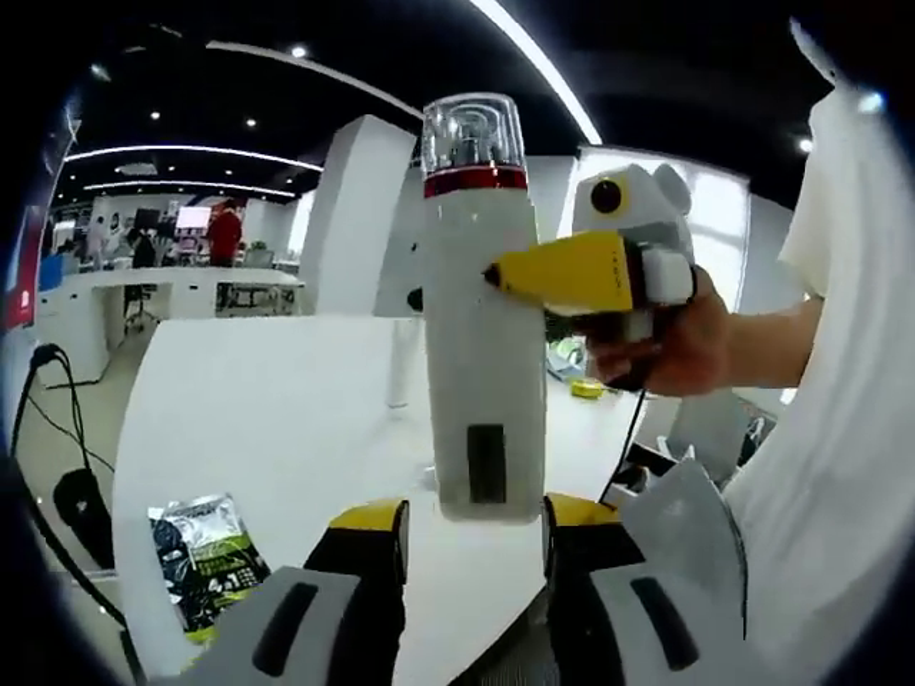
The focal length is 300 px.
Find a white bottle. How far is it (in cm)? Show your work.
Location: (483, 336)
Endpoints: (423, 313), (527, 305)
Size in the image = √((527 − 423)² + (313 − 305)²) = 104 px
True size ≈ 3.3 cm
Distance from the camera = focal length × true size ÷ size in the image = 300 × 3.3 ÷ 104 = 9.5 cm
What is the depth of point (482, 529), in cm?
31.9
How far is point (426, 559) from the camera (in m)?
0.26
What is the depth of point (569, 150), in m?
2.50
